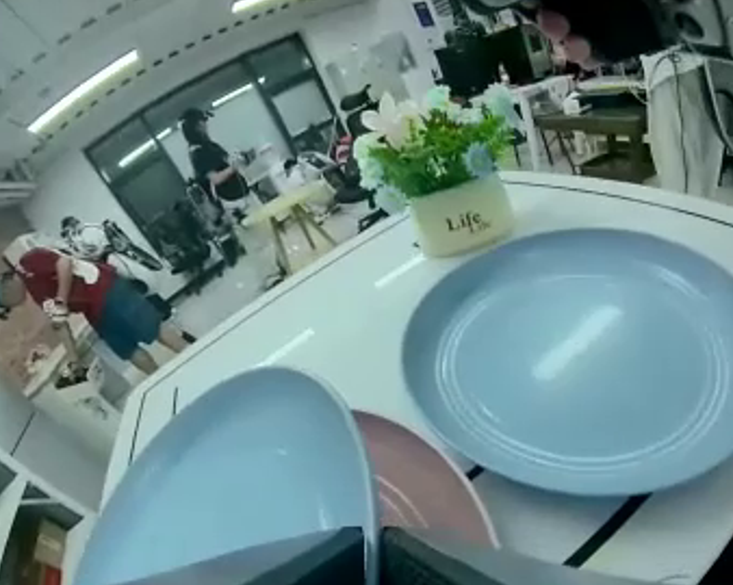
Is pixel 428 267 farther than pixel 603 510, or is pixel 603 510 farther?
pixel 428 267

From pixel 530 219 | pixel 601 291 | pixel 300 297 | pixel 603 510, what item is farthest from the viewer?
pixel 300 297

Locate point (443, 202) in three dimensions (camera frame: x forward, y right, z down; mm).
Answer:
(376, 87, -104)

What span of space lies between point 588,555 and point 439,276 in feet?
1.029

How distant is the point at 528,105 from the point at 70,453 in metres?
4.040

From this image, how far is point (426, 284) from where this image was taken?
0.380 m

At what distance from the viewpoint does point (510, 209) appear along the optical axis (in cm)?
39.7

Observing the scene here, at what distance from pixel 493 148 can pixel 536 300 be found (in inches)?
6.68

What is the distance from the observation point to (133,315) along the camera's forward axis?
76.16 inches

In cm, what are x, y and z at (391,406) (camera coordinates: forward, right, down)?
(24.5, 2.0, 8.8)

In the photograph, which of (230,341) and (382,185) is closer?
(382,185)

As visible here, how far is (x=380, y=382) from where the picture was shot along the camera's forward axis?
275 mm

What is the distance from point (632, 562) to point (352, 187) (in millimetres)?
3087

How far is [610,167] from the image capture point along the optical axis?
1.534m

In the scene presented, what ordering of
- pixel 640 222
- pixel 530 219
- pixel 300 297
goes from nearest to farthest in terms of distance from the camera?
1. pixel 640 222
2. pixel 530 219
3. pixel 300 297

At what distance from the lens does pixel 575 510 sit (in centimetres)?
12.7

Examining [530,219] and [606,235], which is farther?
[530,219]

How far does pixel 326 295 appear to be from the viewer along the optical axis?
461mm

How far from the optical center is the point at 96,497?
1.387 metres

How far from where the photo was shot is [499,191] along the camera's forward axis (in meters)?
0.379

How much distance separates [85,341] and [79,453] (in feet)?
4.781

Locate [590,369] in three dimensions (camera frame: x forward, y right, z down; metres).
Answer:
(0.188, 0.149, 0.045)

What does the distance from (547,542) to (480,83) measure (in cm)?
334.4
